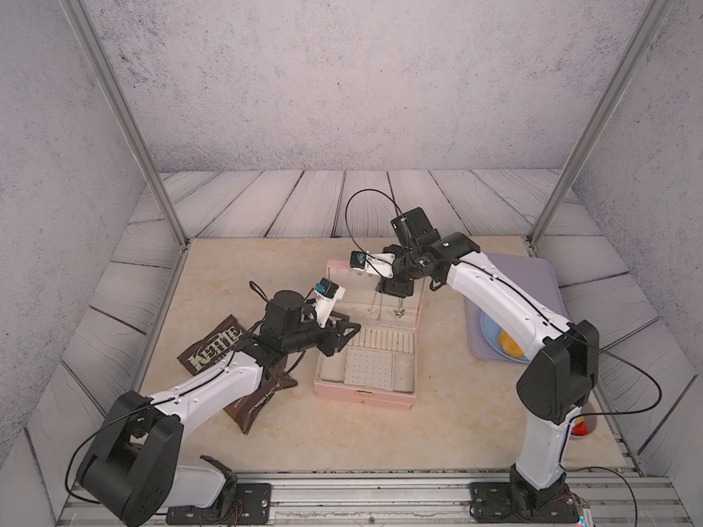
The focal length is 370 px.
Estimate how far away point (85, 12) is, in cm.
77.4
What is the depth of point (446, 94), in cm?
91.7
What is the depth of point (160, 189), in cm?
109.2
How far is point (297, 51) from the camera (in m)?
0.844
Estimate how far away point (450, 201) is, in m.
1.165
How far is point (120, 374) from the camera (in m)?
0.932
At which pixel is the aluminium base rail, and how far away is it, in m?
(301, 504), 0.757 m
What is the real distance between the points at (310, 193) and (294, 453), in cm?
70.8
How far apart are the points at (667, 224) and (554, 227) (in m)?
0.412
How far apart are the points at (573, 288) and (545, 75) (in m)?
0.589
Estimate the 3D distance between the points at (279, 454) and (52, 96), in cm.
85.5
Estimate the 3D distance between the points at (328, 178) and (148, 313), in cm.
65.0
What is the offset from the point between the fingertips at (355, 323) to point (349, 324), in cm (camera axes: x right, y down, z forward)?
-1.5, -0.7, -5.4
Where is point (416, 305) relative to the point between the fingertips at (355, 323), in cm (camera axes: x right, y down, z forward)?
15.0, -3.2, 7.9
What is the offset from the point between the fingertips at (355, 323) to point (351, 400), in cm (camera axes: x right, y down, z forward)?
-0.6, 18.9, 5.6
